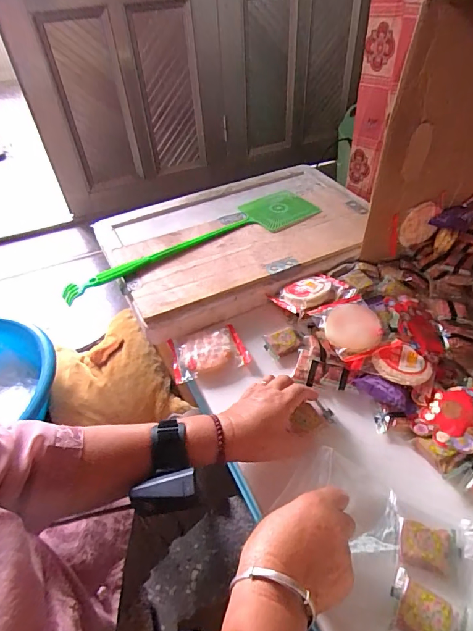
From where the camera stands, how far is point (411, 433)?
486mm

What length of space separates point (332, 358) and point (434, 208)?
352mm

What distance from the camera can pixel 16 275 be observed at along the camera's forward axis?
5.392 ft

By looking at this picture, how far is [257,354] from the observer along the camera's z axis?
1.967 ft

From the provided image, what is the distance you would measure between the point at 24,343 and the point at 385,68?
104.4 cm

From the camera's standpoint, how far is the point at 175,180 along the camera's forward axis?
189.3 centimetres

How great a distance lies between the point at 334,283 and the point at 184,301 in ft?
0.811

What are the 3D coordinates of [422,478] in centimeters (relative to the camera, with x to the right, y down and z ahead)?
(21.6, 18.8, 45.5)

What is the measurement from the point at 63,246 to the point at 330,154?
1.357 m

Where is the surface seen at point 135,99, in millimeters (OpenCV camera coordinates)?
(-451, -965, 1757)

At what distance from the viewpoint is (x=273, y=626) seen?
0.862ft

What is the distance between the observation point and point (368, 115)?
106.0cm

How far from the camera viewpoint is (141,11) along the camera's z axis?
1573 millimetres

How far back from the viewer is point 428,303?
0.640 m

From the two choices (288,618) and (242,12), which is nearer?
(288,618)

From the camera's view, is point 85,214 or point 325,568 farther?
point 85,214

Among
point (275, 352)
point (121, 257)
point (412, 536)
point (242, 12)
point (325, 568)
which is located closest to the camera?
point (325, 568)

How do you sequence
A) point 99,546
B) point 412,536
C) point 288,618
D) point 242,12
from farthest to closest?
point 242,12 > point 99,546 > point 412,536 > point 288,618

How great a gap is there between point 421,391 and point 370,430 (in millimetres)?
84

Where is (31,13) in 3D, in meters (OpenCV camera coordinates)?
(-0.790, -1.163, 1.513)

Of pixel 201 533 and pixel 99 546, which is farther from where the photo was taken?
pixel 201 533

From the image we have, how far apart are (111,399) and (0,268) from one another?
1377 millimetres

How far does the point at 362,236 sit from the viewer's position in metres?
0.738
